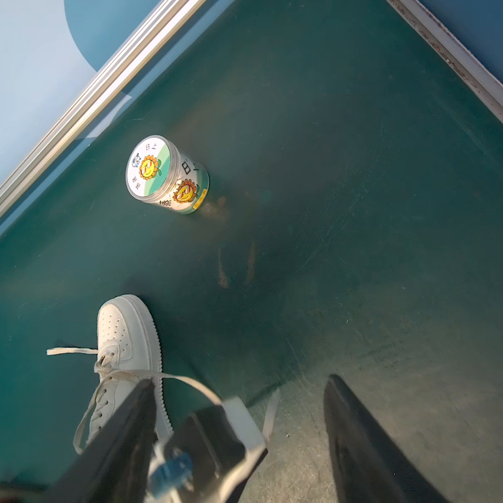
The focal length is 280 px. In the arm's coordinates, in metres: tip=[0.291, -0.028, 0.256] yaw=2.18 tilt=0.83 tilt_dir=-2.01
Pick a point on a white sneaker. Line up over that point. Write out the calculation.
White sneaker: at (129, 350)
Where the gripper would land: (341, 326)
Offset right in the picture: about -0.265 m
Offset up in the picture: about -0.032 m
Picture right, in the arm's axes = (cos(yaw), sin(yaw)) = (cos(2.18), sin(2.18)) = (-0.572, 0.820)
Picture up, in the arm's axes = (-sin(yaw), cos(yaw)) = (-0.820, -0.572)
Move = offset right * picture right + offset up * picture up = -0.265 * (-0.572, 0.820) + (-0.032) * (-0.820, -0.572) = (0.178, -0.199) m
Target = tip + move = (0.291, -0.028) + (0.178, -0.199) = (0.469, -0.227) m
Length of the move = sqrt(0.178^2 + (-0.199)^2) = 0.267 m
Lined up to begin with (within 0.02 m)? 0.267 >= 0.02, so no
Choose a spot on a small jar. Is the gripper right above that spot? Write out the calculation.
Small jar: at (165, 180)
Where the gripper would land: (341, 326)
Offset right in the picture: about -0.183 m
Offset up in the picture: about 0.166 m
Picture right, in the arm's axes = (cos(yaw), sin(yaw)) = (cos(2.18), sin(2.18)) = (-0.572, 0.820)
Picture up, in the arm's axes = (-sin(yaw), cos(yaw)) = (-0.820, -0.572)
Move = offset right * picture right + offset up * picture up = -0.183 * (-0.572, 0.820) + 0.166 * (-0.820, -0.572) = (-0.031, -0.245) m
Target = tip + move = (0.291, -0.028) + (-0.031, -0.245) = (0.260, -0.273) m
Length of the move = sqrt((-0.031)^2 + (-0.245)^2) = 0.247 m
Lined up (within 0.02 m)? 0.247 >= 0.02, so no
